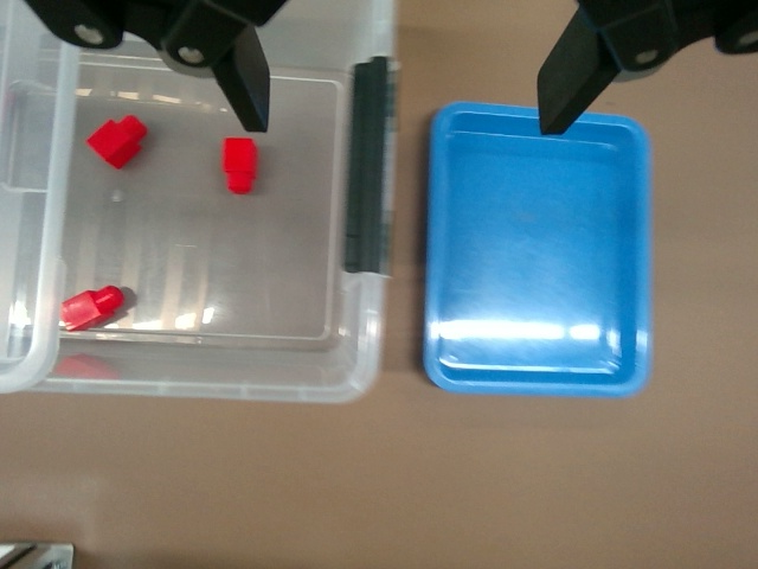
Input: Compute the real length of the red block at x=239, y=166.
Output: about 60mm
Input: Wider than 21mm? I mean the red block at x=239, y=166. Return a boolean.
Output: true
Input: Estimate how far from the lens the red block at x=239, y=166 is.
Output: about 496mm
